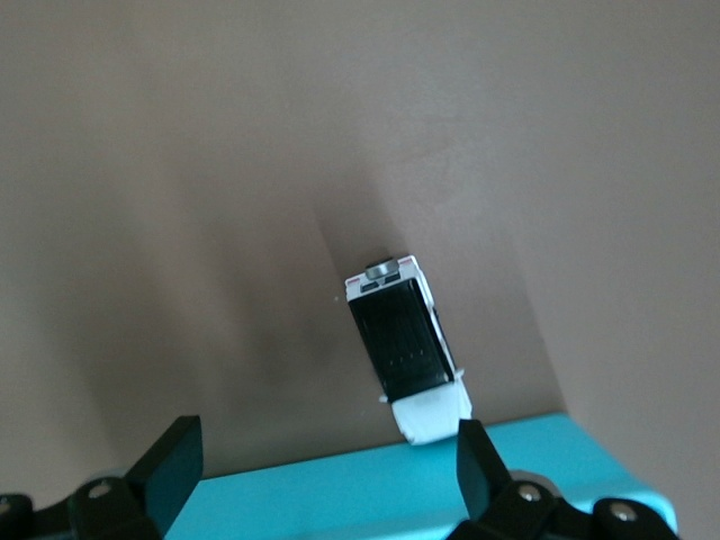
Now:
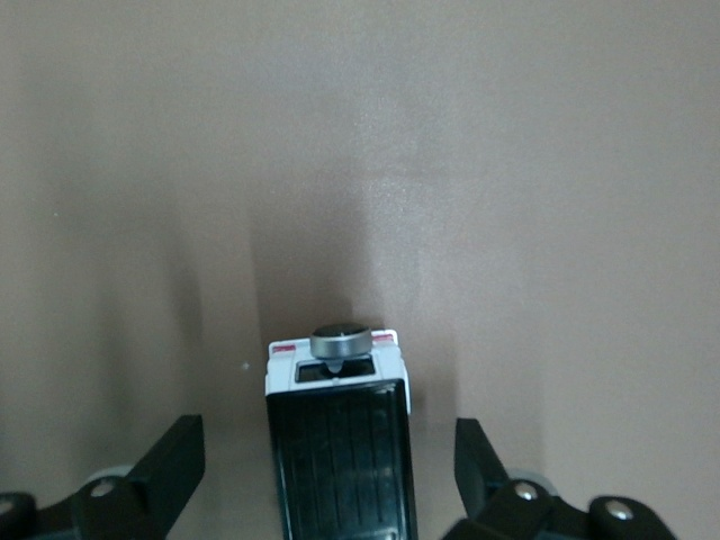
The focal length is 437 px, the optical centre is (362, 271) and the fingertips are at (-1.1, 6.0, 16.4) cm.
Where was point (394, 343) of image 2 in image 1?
[412, 263]
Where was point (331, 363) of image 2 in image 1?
[378, 281]
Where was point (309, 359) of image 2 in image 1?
[367, 281]
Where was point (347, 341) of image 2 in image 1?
[383, 266]
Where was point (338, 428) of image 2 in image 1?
[387, 309]
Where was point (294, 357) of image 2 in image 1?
[359, 282]
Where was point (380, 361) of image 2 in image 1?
[403, 272]
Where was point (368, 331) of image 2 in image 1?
[395, 258]
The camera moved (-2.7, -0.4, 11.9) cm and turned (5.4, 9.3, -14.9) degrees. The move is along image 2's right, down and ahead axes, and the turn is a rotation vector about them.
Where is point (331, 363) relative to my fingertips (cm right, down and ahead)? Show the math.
In image 1: (378, 281)
Lens distortion: small
With the camera's turn undone = (378, 281) rotated by (-5.4, -9.3, 14.9) degrees = (299, 317)
Parallax in y = 317 - 363 = -46 px
Pixels from centre = 317 - 271 = 46 px
Depth = (focal length * move down - pixels from centre * move ahead) / parallax = (437 * (-0.4) - 46 * 11.9) / (-46) = (-174.8 - 547.4) / (-46) = -722.2 / (-46) = 15.7 cm
Right of the camera = (x - centre x) * depth / focal length = (331 - 362) * 15.7 / 437 = -1.1 cm
Down from the camera = (y - centre y) * depth / focal length = (363 - 271) * 15.7 / 437 = 3.3 cm
Offset = (right, down, depth) - fingertips = (-1.1, 3.3, 15.7) - (-1.1, 6.0, 16.4) = (0.0, -2.7, -0.7) cm
Between the fingers? no
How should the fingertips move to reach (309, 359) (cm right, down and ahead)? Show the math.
In image 1: (367, 281)
Lens distortion: small
With the camera's turn undone = (367, 281) rotated by (-5.4, -9.3, 14.9) degrees = (288, 314)
Parallax in y = 314 - 359 = -45 px
Pixels from centre = 314 - 271 = 43 px
Depth = (focal length * move down - pixels from centre * move ahead) / parallax = (437 * (-0.4) - 43 * 11.9) / (-45) = (-174.8 - 511.7) / (-45) = -686.5 / (-45) = 15.3 cm
Right of the camera = (x - centre x) * depth / focal length = (309 - 362) * 15.3 / 437 = -1.9 cm
Down from the camera = (y - centre y) * depth / focal length = (359 - 271) * 15.3 / 437 = 3.1 cm
Offset = (right, down, depth) - fingertips = (-1.9, 3.1, 15.3) - (-1.1, 6.0, 16.4) = (-0.8, -2.9, -1.1) cm
Between the fingers? no
